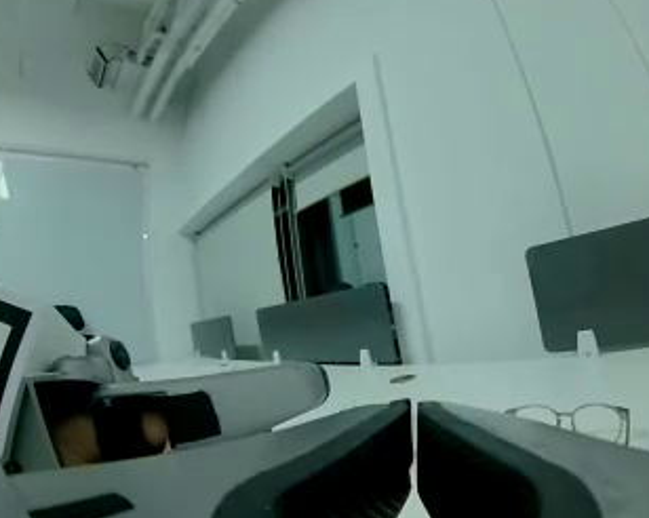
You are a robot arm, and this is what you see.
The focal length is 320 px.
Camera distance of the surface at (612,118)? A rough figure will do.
The depth is 52 cm.

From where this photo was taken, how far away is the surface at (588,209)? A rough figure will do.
Roughly 58 cm.

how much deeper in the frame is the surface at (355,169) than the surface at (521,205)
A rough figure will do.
It's 75 cm deeper.

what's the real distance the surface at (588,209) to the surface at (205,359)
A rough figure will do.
Looks like 229 cm.

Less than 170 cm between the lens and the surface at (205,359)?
No.

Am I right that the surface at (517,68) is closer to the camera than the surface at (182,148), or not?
Yes.

